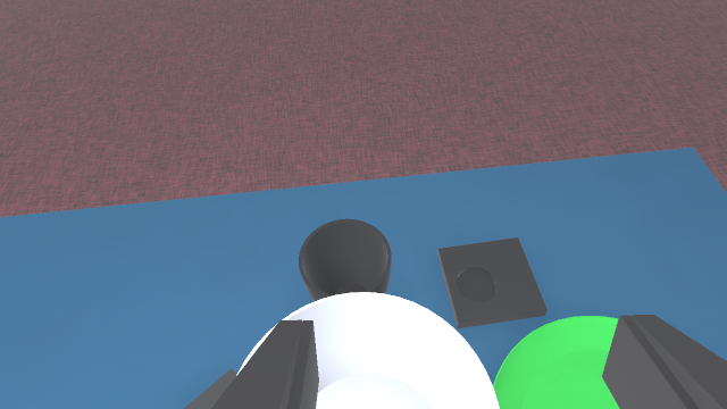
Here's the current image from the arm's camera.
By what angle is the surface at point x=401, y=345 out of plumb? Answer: around 10°
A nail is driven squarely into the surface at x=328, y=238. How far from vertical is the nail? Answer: around 87°
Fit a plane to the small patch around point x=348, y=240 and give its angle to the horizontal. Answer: around 85°
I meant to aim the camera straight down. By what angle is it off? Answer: around 37°
